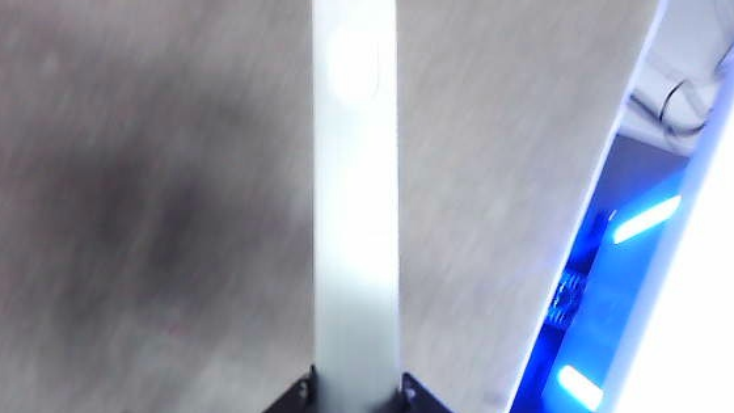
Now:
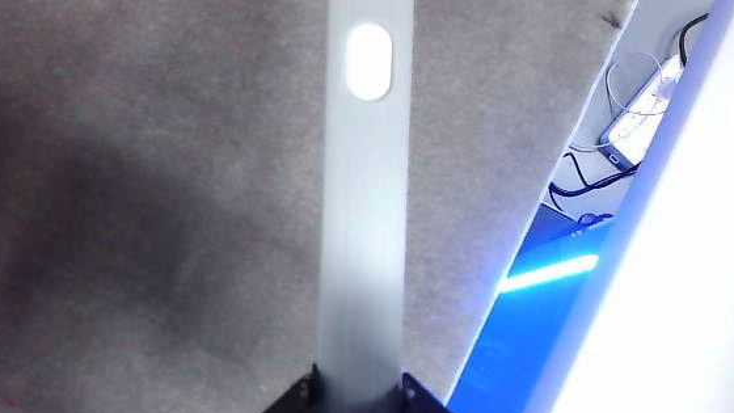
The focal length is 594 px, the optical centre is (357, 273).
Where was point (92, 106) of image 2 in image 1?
[211, 71]
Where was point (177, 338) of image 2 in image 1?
[301, 261]
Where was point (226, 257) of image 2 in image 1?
hidden
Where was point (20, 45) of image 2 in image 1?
[149, 28]
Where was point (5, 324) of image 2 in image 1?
[165, 261]
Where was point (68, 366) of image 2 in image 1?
[217, 292]
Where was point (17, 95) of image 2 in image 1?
[152, 70]
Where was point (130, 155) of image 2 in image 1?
[246, 108]
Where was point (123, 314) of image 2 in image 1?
[255, 244]
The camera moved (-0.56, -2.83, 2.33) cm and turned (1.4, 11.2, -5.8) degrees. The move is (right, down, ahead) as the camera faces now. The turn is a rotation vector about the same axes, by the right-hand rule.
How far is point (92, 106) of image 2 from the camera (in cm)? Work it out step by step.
Same point in image 1: (211, 71)
Lens distortion: small
Corrected for the turn = (211, 71) rotated by (-1.4, -11.2, 5.8) degrees = (105, 54)
Parallax in y = 54 - 106 = -52 px
Pixels from centre = 54 - 273 = -219 px
Depth = (focal length · move down - pixels from centre · move ahead) / parallax = (594 · (-2.83) - (-219) · 2.33) / (-52) = (-1681.02 - (-510.27)) / (-52) = -1170.75 / (-52) = 22.5 cm
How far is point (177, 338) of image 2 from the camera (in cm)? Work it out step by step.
Same point in image 1: (301, 261)
Lens distortion: small
Corrected for the turn = (301, 261) rotated by (-1.4, -11.2, 5.8) degrees = (181, 264)
Parallax in y = 264 - 338 = -74 px
Pixels from centre = 264 - 273 = -9 px
Depth = (focal length · move down - pixels from centre · move ahead) / parallax = (594 · (-2.83) - (-9) · 2.33) / (-74) = (-1681.02 - (-20.97)) / (-74) = -1660.05 / (-74) = 22.4 cm
